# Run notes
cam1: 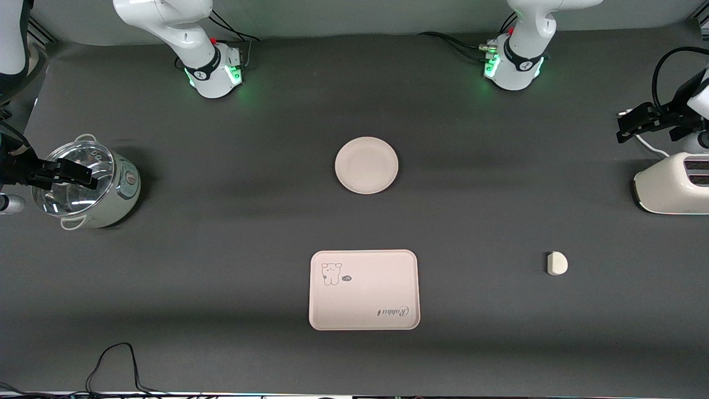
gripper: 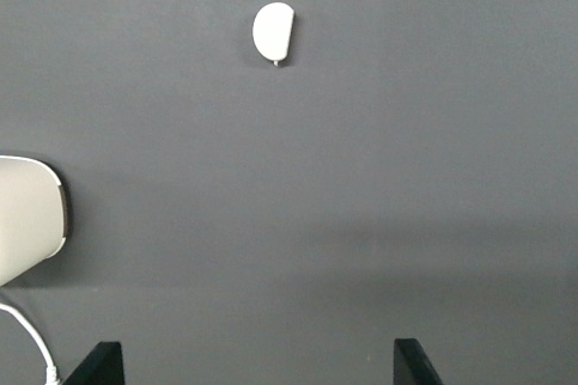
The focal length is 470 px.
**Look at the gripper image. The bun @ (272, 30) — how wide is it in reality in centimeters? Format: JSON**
{"result_cm": 4.7}

